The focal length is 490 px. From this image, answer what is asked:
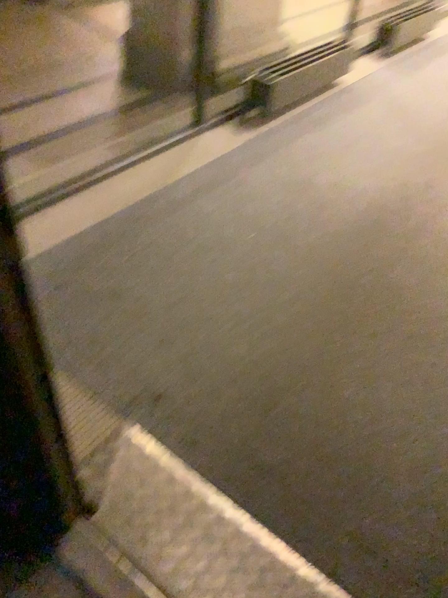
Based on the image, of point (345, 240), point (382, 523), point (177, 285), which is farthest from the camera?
point (345, 240)

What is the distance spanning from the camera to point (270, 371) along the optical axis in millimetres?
1829

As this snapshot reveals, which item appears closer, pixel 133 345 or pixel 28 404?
pixel 28 404

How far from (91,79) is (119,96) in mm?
391

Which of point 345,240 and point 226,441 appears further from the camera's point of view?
point 345,240

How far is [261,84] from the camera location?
3.33 metres

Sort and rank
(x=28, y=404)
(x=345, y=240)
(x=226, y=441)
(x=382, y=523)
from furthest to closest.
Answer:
(x=345, y=240), (x=226, y=441), (x=382, y=523), (x=28, y=404)

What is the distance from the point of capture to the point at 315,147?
3.26m

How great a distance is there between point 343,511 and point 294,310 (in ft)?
2.77

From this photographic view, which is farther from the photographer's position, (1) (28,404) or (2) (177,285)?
(2) (177,285)

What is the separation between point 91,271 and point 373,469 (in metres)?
1.38

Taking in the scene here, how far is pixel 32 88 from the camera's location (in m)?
3.66

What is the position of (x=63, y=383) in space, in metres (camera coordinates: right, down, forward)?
(-0.55, 0.31, 1.71)

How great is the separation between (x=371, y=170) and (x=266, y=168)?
2.21ft

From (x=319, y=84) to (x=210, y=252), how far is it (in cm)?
237

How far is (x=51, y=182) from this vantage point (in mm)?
2664

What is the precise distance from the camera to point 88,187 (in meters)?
2.66

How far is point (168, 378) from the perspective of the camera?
177cm

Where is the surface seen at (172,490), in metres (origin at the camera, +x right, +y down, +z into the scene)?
(-0.15, 0.58, 1.45)

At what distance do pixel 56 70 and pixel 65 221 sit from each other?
87.4 inches

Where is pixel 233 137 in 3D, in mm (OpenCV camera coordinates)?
(68, -1018, 3254)

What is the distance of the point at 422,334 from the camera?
2.05m

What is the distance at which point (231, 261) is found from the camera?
2.30 metres
